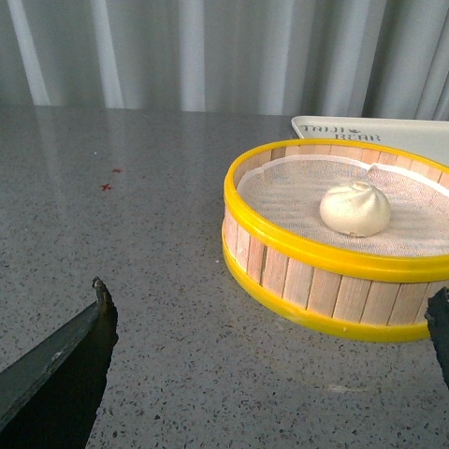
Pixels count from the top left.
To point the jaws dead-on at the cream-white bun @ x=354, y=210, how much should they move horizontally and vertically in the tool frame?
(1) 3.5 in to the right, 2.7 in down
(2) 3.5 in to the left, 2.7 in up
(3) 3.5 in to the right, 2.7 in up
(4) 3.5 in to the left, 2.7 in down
(1)
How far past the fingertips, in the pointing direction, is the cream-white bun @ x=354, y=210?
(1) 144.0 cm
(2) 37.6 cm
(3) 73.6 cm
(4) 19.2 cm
(4)
